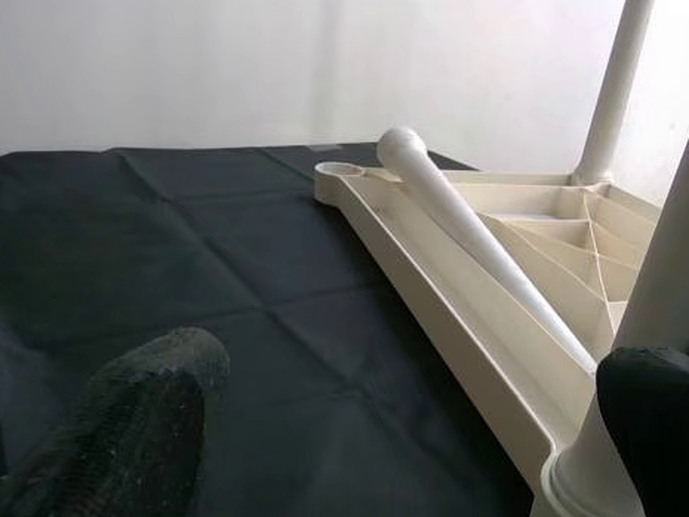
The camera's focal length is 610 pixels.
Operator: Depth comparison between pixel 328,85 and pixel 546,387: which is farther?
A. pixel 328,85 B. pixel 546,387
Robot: A
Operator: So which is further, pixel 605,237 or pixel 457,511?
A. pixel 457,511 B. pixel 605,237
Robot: B
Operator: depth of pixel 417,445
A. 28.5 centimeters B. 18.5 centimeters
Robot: A
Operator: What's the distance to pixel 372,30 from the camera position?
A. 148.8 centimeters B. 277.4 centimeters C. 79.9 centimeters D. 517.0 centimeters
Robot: C
